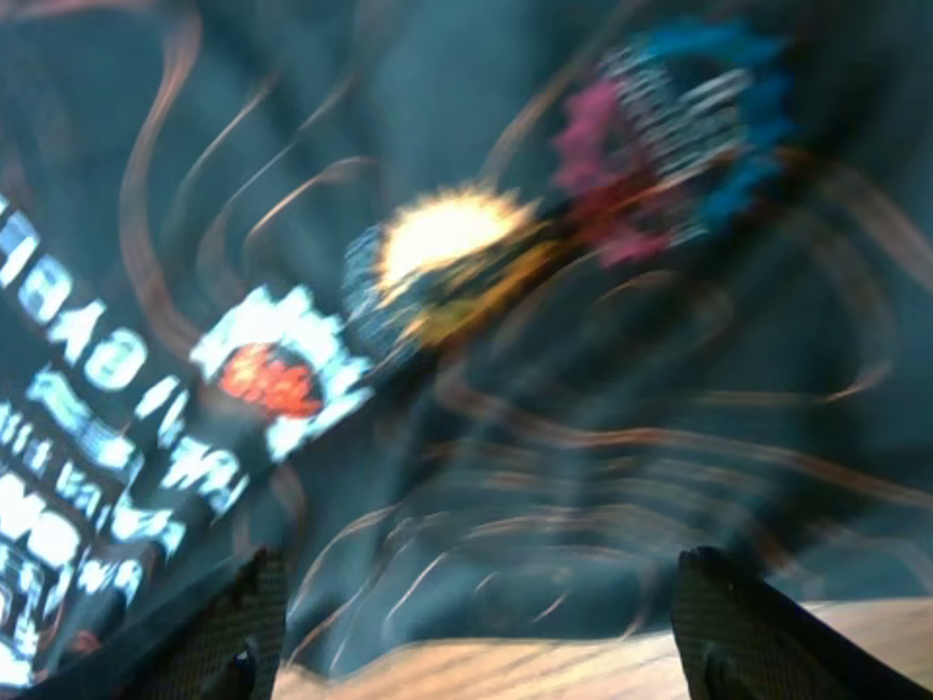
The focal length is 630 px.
For the fingertips to be even with the fabric at (481, 300), the arm must advance 5.6 cm.
In the wrist camera view, aligning the jaws with the fabric at (481, 300) takes a move of 0.0 cm right and 2.4 cm up.
